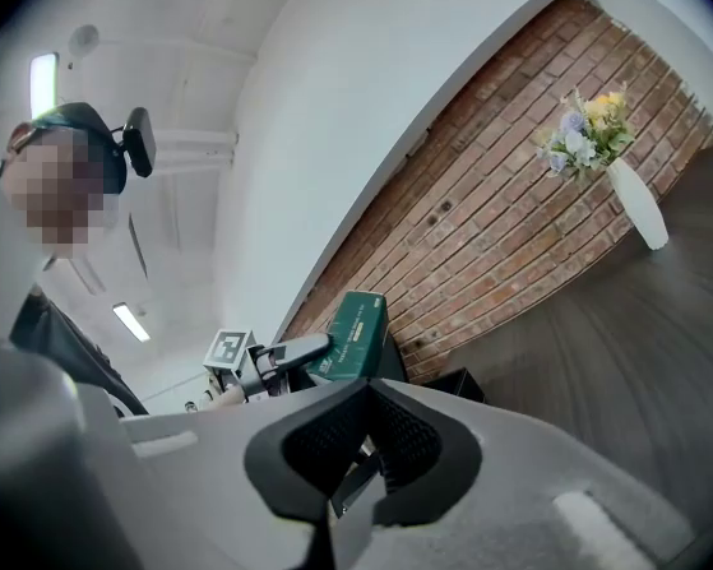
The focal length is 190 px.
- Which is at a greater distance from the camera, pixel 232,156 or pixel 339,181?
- pixel 232,156
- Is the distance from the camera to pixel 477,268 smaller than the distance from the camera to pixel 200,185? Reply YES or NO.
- YES
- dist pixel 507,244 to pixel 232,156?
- approx. 74.7 inches
